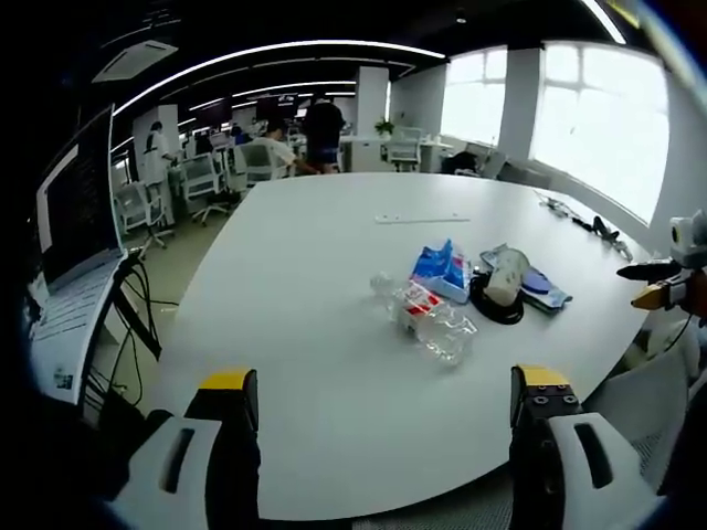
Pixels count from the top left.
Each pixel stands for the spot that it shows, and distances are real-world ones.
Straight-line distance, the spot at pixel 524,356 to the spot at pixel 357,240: 0.41 m.
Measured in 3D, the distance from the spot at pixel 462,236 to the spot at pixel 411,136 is 2.99 m.
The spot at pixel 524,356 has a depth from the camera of 0.28 m.
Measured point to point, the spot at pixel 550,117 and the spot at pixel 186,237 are 4.57 m apart.
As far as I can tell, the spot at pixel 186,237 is 2.10 m from the camera.
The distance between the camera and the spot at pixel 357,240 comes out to 0.53 m.
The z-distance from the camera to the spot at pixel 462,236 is 0.57 m.
